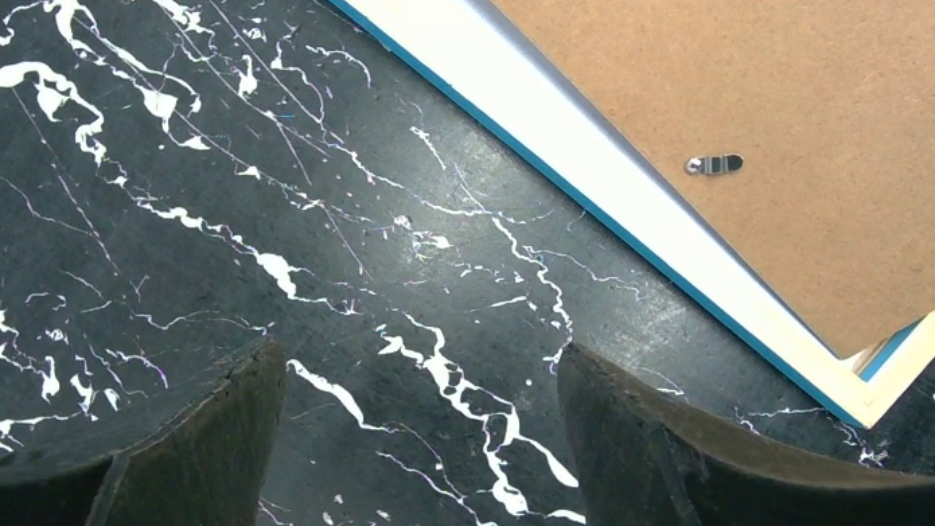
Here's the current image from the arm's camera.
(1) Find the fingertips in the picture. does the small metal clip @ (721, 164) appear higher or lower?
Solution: higher
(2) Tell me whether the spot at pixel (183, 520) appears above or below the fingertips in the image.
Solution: below
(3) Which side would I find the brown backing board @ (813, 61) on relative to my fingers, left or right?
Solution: right
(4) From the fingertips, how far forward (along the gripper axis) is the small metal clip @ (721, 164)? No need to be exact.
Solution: about 12 centimeters
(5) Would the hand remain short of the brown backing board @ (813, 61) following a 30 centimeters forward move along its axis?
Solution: no
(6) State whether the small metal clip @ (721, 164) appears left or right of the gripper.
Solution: right
